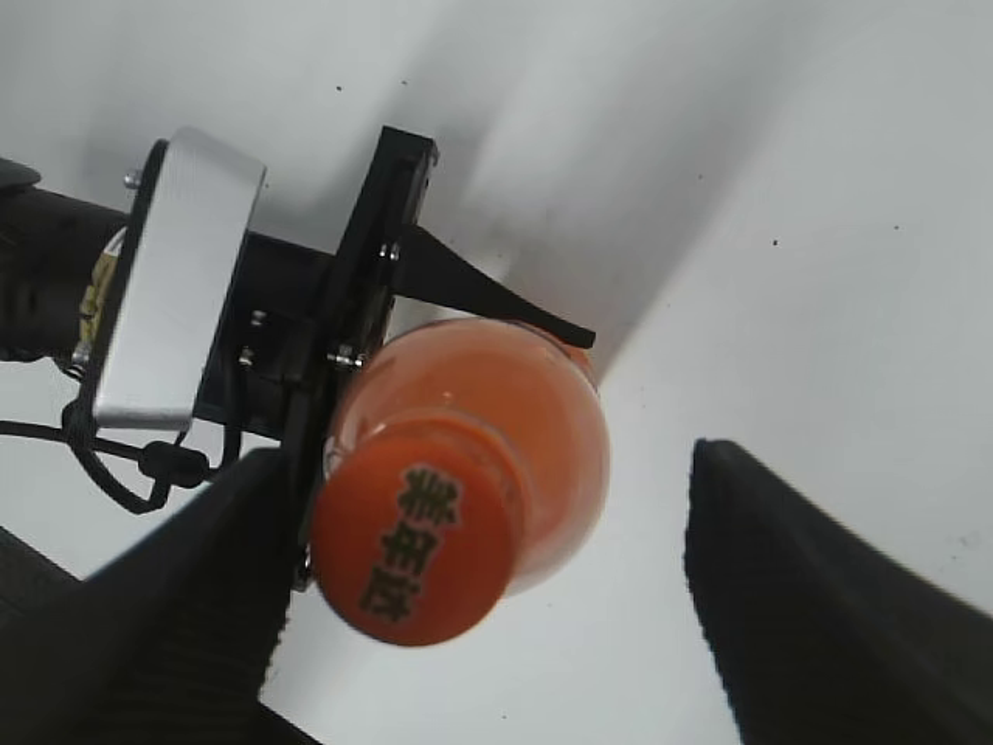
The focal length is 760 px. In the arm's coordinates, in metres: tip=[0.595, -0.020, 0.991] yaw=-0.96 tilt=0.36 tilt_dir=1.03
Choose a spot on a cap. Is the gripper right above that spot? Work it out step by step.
Cap: at (416, 533)
Where the gripper would land: (493, 503)
Error right in the image: about -0.007 m
Error up in the image: about 0.002 m
Image right, in the arm's axes = (cos(yaw), sin(yaw)) = (cos(-0.96), sin(-0.96)) = (0.574, -0.819)
Image up, in the arm's axes = (-sin(yaw), cos(yaw)) = (0.819, 0.574)
Move = error right * image right + error up * image up = -0.007 * (0.574, -0.819) + 0.002 * (0.819, 0.574) = (-0.002, 0.007) m
New position = tip + move = (0.595, -0.020) + (-0.002, 0.007) = (0.593, -0.013) m
Length of the move = sqrt((-0.002)^2 + 0.007^2) = 0.007 m
Lined up (within 0.02 m)? 0.007 < 0.02, so yes
